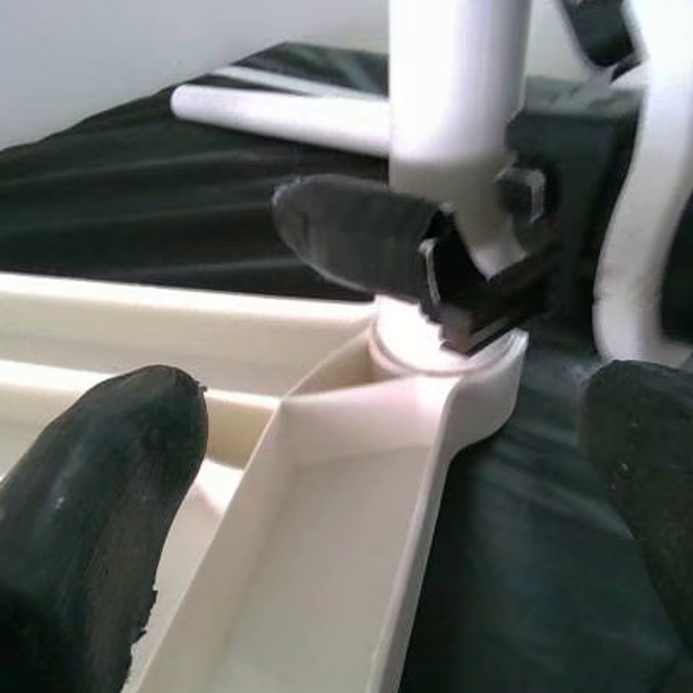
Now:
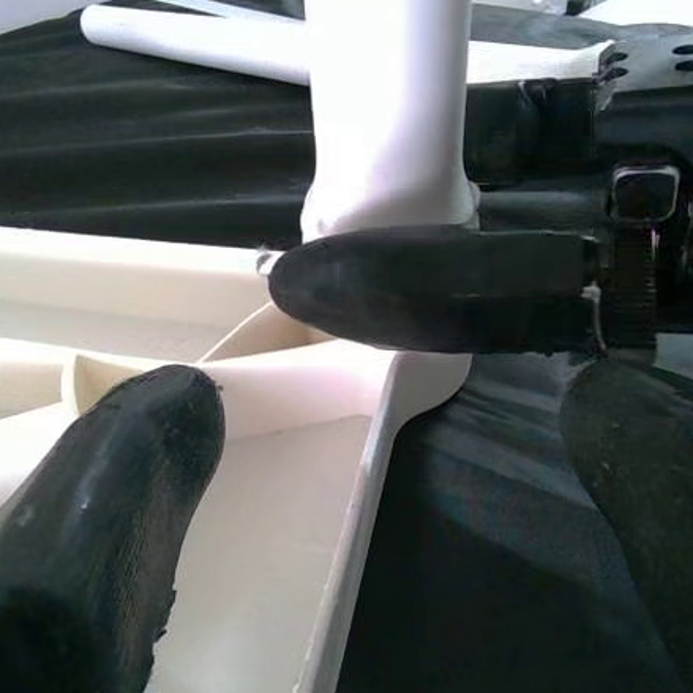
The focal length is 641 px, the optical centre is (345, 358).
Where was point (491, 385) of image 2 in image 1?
[540, 426]
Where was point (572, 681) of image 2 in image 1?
[607, 689]
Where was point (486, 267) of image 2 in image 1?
moved
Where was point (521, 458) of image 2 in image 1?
[565, 492]
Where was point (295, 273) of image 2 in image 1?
moved
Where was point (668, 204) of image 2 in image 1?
moved
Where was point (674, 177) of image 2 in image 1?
moved
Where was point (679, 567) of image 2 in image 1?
on the gripper
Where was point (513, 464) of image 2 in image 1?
[558, 497]
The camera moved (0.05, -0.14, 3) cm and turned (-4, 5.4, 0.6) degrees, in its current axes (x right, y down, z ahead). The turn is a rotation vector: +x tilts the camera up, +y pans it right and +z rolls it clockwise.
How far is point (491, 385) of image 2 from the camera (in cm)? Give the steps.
Match in image 1: (540, 426)
Lens distortion: small
Corrected for the turn = (540, 426) rotated by (4, -5.4, -0.6) degrees = (475, 378)
Shift in x = 475 - 491 = -16 px
Pixels from centre = 475 - 345 = 130 px
Depth = (focal length * move right - pixels from centre * move ahead) / shift = (641 * 0.05 - 130 * 3) / (-16) = (32.05 - 390) / (-16) = -357.95 / (-16) = 22.4 cm
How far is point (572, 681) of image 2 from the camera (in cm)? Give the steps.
Match in image 1: (607, 689)
Lens distortion: small
Corrected for the turn = (607, 689) rotated by (4, -5.4, -0.6) degrees = (535, 622)
Shift in y = 622 - 681 = -59 px
Pixels from centre = 622 - 358 = 264 px
Depth = (focal length * move down - pixels from centre * move ahead) / shift = (641 * (-0.14) - 264 * 3) / (-59) = (-89.74 - 792) / (-59) = -881.74 / (-59) = 14.9 cm
